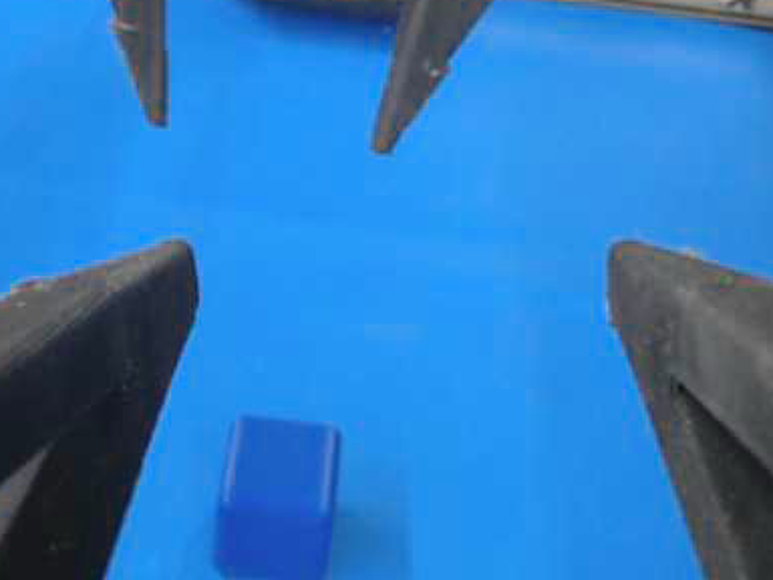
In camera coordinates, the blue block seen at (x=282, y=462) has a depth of 0.436 meters.
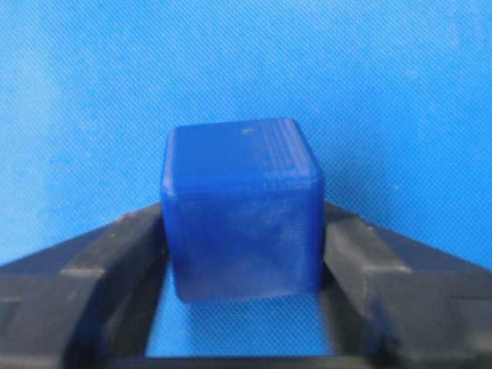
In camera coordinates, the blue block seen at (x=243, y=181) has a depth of 0.113 meters.
